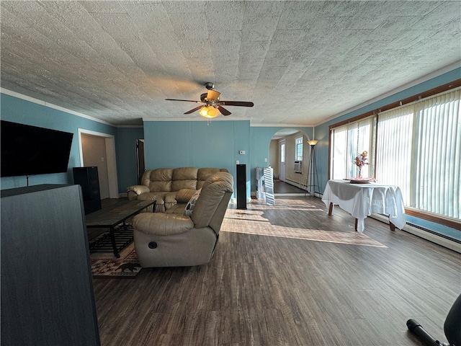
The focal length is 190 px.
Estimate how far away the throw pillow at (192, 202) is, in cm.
212.7
